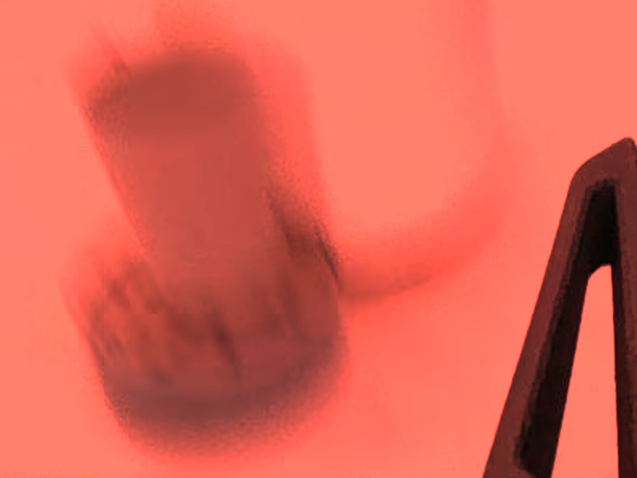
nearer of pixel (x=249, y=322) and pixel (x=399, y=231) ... pixel (x=249, y=322)
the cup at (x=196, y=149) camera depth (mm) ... 449
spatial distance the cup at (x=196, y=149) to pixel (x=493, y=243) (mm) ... 193
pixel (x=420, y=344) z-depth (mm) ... 516
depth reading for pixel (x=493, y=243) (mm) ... 572
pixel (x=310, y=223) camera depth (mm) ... 518
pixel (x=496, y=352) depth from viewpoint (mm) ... 505
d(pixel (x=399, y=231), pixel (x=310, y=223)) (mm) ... 63
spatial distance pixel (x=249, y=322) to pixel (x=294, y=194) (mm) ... 67
